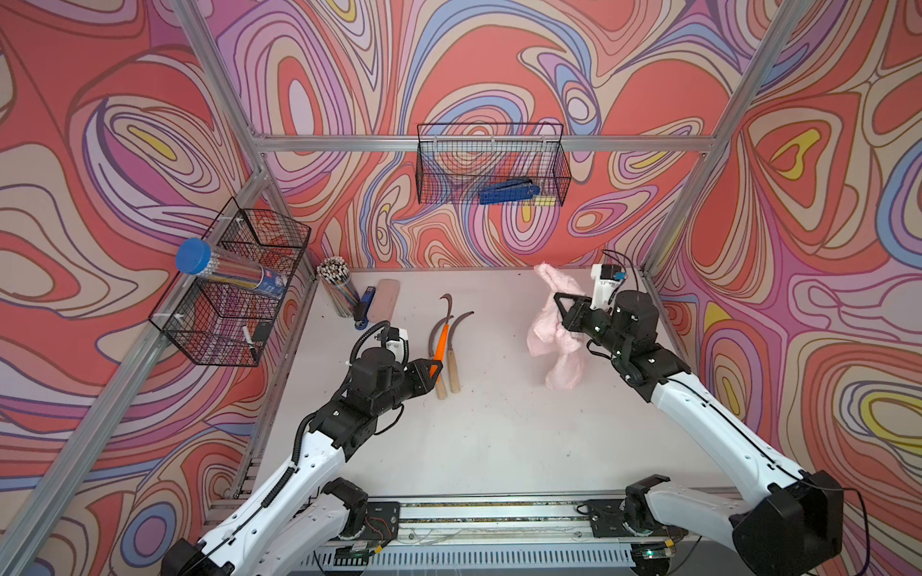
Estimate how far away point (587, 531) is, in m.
0.746
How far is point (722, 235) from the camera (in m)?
0.889
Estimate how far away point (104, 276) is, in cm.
54.7
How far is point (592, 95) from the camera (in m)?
0.851
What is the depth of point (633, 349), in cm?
58.6
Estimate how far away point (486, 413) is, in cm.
90.8
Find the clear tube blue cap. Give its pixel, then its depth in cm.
(194, 256), 63.5 cm
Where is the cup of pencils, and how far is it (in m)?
(334, 273), 0.966 m
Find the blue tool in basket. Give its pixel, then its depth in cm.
(526, 189), 87.5 cm
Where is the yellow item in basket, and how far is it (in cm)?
(540, 201), 86.0 cm
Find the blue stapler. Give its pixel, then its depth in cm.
(369, 292), 111.7 cm
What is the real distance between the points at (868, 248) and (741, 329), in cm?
30.3
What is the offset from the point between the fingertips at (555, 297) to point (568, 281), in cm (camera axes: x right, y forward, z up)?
2.4, -1.6, 3.5
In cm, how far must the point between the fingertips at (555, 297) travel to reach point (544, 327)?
7.8
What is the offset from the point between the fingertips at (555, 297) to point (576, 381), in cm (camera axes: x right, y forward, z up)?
5.4, 3.1, -19.2
